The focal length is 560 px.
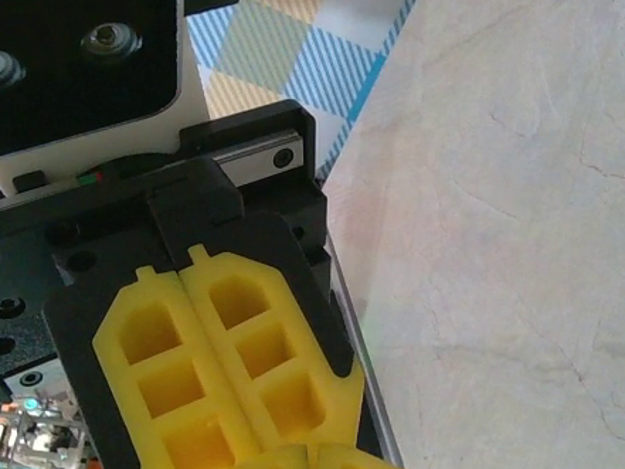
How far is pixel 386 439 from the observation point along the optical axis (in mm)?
416

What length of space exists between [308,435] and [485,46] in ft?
1.327

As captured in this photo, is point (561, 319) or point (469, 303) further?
point (469, 303)

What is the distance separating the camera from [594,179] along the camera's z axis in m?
0.301

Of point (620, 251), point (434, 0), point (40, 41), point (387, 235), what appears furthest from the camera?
point (434, 0)

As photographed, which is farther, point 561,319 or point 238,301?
point 561,319

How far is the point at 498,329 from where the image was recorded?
336 mm

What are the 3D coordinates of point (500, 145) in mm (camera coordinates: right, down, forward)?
(128, -60, 384)

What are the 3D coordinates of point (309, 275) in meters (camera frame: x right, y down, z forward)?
(-0.001, 0.009, 0.115)

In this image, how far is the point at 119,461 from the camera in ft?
0.300

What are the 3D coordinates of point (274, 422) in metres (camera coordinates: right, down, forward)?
(-0.007, 0.036, 0.104)

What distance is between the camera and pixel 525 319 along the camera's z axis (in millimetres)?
318

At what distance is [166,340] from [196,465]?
0.025 metres

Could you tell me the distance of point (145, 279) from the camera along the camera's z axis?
108 mm

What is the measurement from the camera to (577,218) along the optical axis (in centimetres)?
30.4

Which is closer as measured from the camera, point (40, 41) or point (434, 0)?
point (40, 41)

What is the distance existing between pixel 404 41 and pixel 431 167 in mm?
183

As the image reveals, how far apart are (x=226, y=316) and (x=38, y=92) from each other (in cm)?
5.3

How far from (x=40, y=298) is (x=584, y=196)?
27.8 cm

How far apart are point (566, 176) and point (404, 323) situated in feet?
0.557

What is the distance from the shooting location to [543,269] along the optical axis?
316mm

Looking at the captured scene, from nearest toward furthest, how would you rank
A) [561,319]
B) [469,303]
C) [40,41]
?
[40,41], [561,319], [469,303]

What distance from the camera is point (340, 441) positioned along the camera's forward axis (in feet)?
0.329
